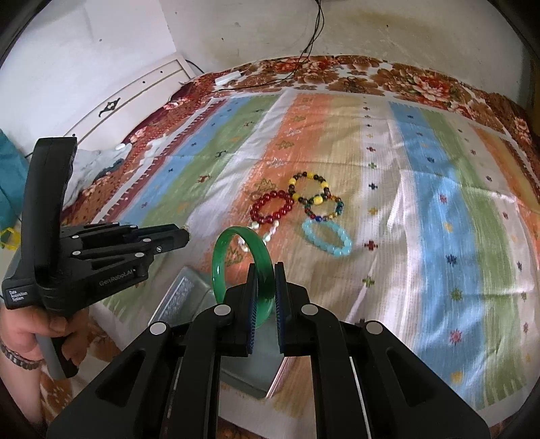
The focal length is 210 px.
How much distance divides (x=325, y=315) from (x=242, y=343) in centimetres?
3.3

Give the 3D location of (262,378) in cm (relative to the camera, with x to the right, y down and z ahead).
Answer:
(-0.8, 17.2, 18.0)

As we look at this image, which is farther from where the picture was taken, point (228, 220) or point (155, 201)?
point (155, 201)

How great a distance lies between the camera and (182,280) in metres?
0.211

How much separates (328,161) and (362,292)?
0.841ft

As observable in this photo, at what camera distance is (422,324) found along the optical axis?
174 millimetres

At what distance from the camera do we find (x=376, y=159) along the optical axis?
0.358m

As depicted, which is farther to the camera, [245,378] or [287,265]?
[287,265]

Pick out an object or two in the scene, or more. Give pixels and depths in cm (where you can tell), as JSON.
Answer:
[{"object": "white adapter", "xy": [229, 78], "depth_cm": 88.4}, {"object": "box", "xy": [189, 290], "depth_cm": 22.3}, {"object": "green bangle", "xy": [260, 260]}, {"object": "white cabinet", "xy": [134, 94], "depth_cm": 76.9}]

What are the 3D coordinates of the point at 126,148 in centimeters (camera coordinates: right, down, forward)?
(-56.2, -28.6, 63.6)

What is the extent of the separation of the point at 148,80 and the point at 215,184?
3.285ft

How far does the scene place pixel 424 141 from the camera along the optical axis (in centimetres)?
37.2

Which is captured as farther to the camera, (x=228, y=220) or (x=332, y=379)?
(x=228, y=220)

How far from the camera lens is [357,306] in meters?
0.208

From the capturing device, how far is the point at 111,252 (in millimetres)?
111

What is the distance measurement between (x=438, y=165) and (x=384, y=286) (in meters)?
0.309

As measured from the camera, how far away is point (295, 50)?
778 millimetres

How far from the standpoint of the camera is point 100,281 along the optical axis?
8.4cm
